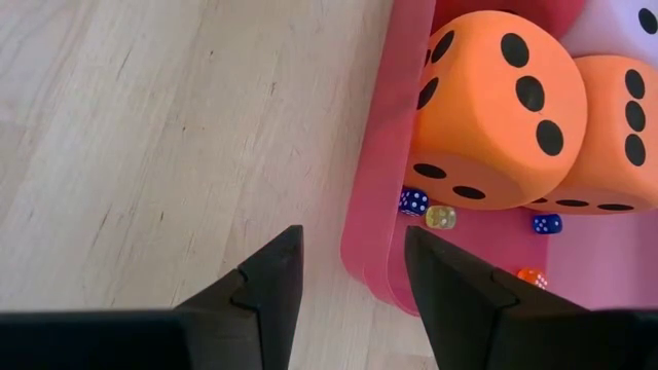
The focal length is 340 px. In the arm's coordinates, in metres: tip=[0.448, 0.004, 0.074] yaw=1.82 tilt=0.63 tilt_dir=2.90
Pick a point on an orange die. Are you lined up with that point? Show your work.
Orange die: pixel (494, 103)
Spot straight below the gripper: (297, 243)
Gap right in the picture ~ 0.064 m
Gap up in the picture ~ 0.058 m
Picture right, in the arm's axes = (cos(yaw), sin(yaw)) = (cos(1.82), sin(1.82)) = (-0.247, 0.969)
Picture up, in the arm's axes = (-sin(yaw), cos(yaw)) = (-0.969, -0.247)
Move = gap right * picture right + gap up * picture up = 0.064 * (-0.247, 0.969) + 0.058 * (-0.969, -0.247) = (-0.072, 0.048) m
Goal = tip + move = (0.448, 0.004) + (-0.072, 0.048) = (0.376, 0.052) m
Length of the move = sqrt((-0.072)**2 + 0.048**2) = 0.087 m
Lined up (within 0.02 m)? 0.087 >= 0.02, so no
